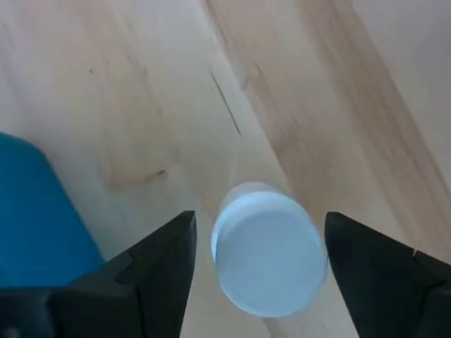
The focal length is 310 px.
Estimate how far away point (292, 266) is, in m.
0.10
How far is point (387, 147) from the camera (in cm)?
16.8
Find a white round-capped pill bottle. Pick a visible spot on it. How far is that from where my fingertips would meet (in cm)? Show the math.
Where the fingertips would meet: pixel (262, 225), depth ≈ 11.0 cm
White round-capped pill bottle: pixel (267, 249), depth ≈ 9.6 cm
Ahead = object depth − fingertip depth = 9.6 − 11.0 = -1.4 cm
Right of the fingertips ≈ 0.0 cm
Down from the fingertips ≈ 0.5 cm
Total distance = √(ahead² + right² + down²) = √((-1.4)² + 0.0² + 0.5²) = 1.5 cm
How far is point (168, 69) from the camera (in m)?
0.16
